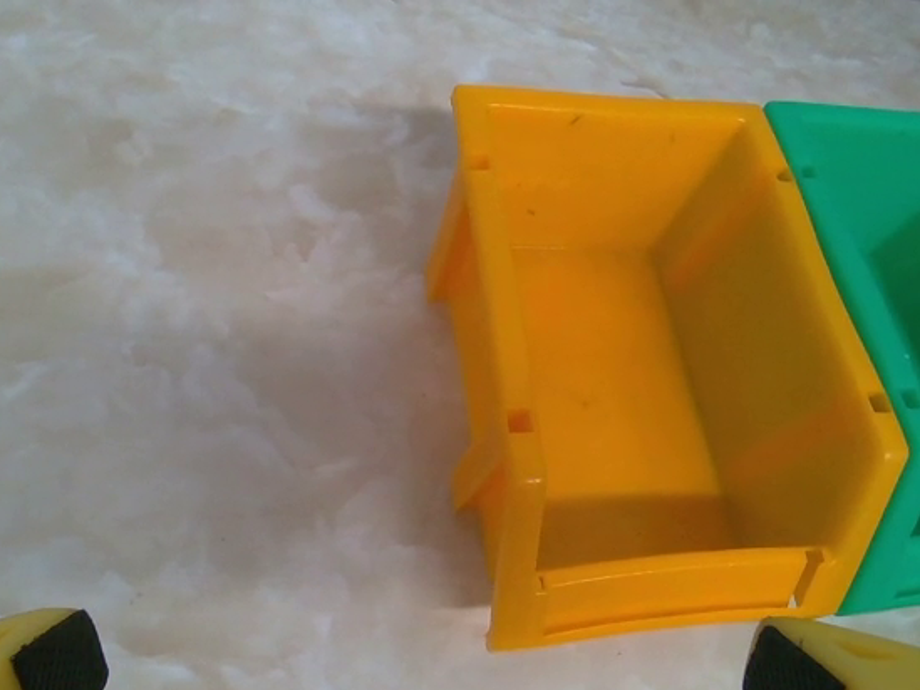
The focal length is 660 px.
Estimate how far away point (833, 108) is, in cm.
24.8
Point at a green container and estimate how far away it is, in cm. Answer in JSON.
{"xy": [880, 173], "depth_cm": 26.9}
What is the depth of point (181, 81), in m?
0.310
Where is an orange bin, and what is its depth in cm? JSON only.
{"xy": [686, 458], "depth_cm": 26.3}
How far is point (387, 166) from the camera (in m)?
0.307
